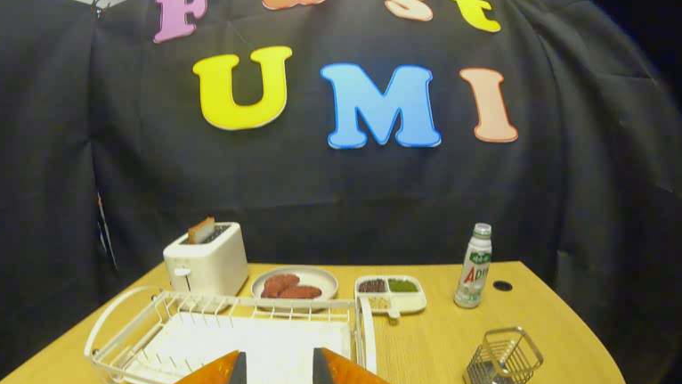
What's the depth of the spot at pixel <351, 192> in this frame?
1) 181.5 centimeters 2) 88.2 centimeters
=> 2
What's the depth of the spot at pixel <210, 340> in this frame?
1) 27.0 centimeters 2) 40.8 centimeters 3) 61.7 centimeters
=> 2
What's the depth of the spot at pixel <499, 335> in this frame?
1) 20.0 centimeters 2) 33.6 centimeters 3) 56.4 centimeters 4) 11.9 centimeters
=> 2
